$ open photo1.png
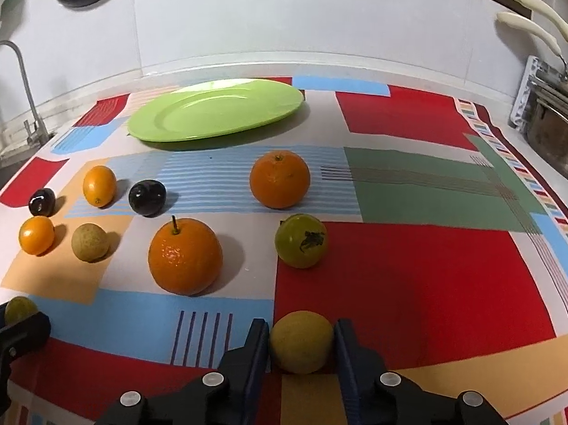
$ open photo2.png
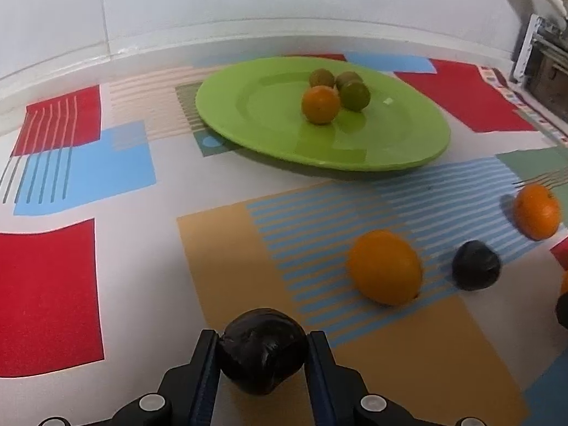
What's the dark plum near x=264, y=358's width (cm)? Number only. 2.9
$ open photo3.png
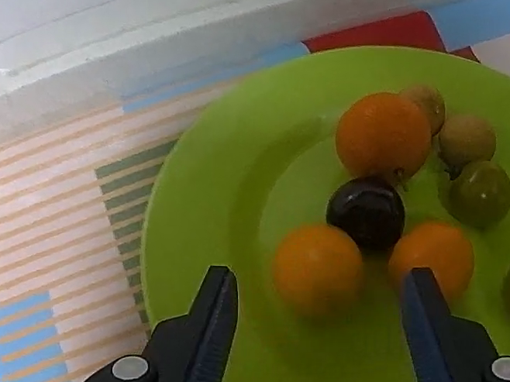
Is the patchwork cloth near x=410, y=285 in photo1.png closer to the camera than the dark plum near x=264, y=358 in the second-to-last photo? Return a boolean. False
